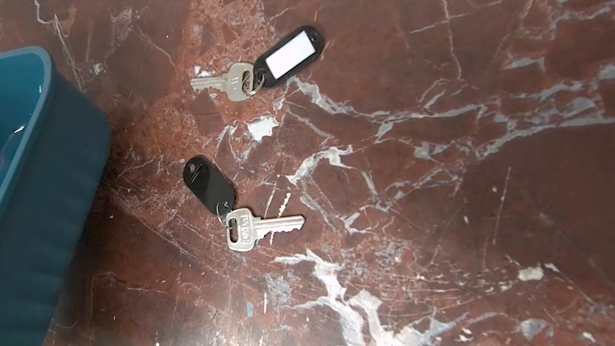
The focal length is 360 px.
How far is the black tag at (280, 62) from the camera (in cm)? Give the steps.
Physical size ≈ 4.7 cm
Edge pixels: (257, 79), (320, 34)
Apparent size = √((320 − 257)² + (79 − 34)²) = 77 px
Depth = focal length × physical size ÷ apparent size = 360 × 4.7 ÷ 77 = 22.0 cm
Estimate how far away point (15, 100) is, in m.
0.30
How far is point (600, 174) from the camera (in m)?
0.16
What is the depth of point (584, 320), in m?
0.15
